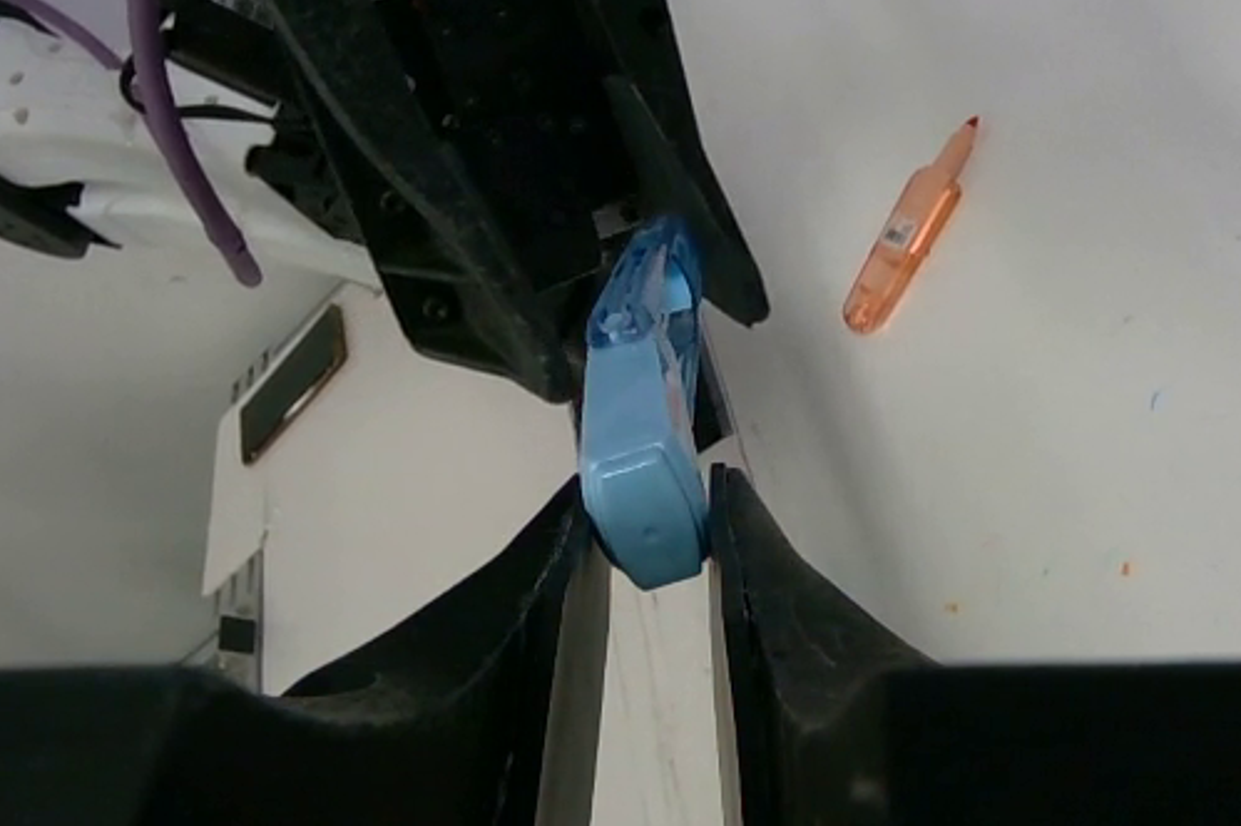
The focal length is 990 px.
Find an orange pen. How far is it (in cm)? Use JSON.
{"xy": [931, 192], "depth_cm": 46.4}
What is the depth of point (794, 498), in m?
0.472
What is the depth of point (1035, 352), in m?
0.412
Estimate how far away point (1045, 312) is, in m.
0.414
